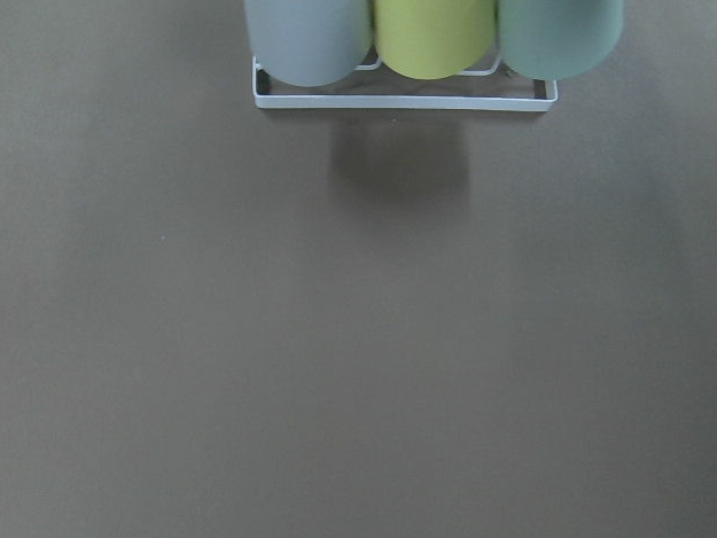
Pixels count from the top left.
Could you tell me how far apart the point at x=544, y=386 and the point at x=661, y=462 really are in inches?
3.6 inches.
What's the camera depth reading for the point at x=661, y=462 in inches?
13.9 inches.
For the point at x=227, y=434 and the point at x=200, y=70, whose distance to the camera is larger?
The point at x=200, y=70.
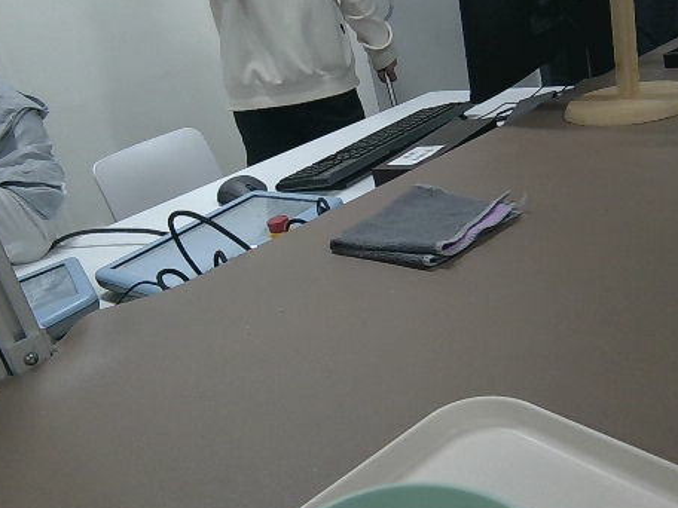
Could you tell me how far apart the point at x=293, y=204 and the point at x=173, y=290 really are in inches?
16.4 inches.
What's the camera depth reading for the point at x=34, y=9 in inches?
88.1 inches.
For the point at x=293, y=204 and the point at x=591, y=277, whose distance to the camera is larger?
The point at x=293, y=204.
